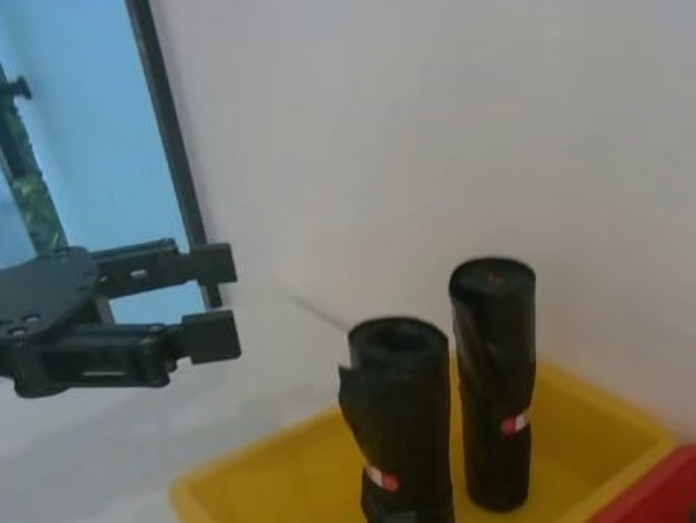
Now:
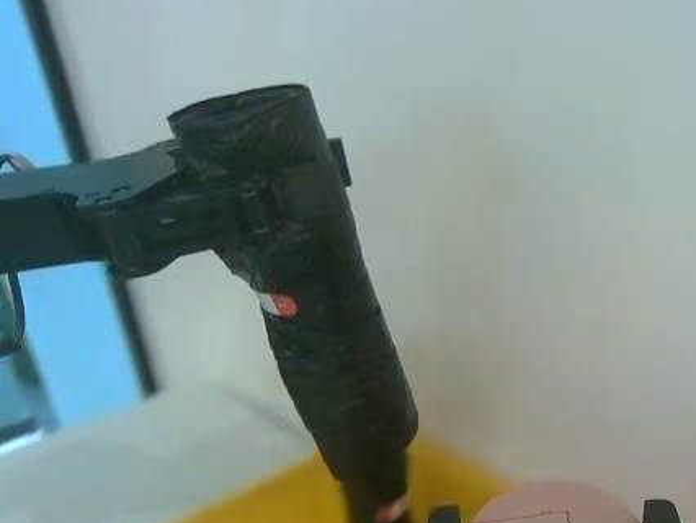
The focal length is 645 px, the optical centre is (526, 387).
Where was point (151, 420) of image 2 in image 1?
hidden
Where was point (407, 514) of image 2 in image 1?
[528, 426]
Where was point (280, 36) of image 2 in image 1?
out of view
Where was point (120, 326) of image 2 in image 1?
[187, 234]
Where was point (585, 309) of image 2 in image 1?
out of view
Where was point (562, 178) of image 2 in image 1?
out of view
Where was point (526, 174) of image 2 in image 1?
out of view
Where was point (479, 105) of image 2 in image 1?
out of view
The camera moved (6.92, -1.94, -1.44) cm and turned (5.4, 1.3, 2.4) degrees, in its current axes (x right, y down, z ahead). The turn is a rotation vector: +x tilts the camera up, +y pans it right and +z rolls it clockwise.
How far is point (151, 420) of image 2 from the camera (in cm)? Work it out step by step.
Same point in image 1: hidden, so can't triangulate
Estimated depth ≈ 63.7 cm
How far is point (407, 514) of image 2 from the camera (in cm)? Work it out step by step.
Same point in image 1: (528, 426)
Lens distortion: small
Corrected for the turn = (528, 426) rotated by (-5.4, -1.3, -2.4) degrees = (516, 488)
Disparity in x = 516 − 407 = 109 px
Pixels from centre = 516 − 526 = -10 px
Depth = (focal length × move right − pixels from centre × move ahead) / disparity = (645 × 6.92 − (-10) × (-1.44)) / 109 = (4463.4 − 14.4) / 109 = 4449 / 109 = 40.8 cm
